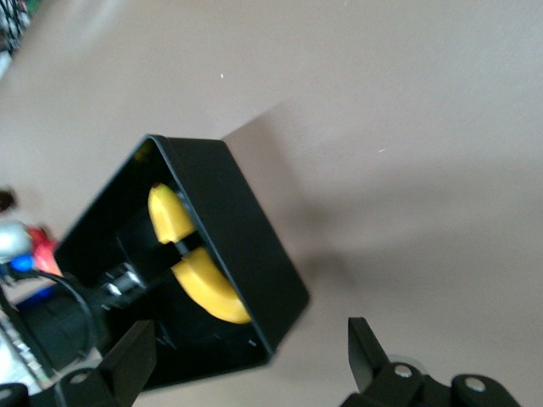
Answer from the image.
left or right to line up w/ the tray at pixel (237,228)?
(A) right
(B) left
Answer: (B)
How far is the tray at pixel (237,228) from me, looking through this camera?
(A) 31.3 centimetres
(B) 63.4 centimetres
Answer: (A)
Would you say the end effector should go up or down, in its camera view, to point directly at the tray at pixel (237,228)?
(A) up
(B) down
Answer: (A)
